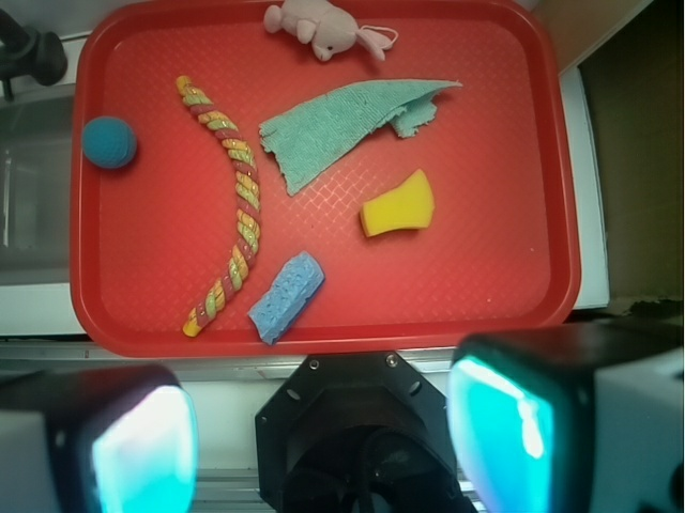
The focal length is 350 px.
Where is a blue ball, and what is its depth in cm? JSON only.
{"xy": [108, 141], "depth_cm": 25.7}
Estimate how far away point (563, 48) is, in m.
0.283
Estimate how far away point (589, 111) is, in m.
0.299
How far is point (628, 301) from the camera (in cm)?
27.6
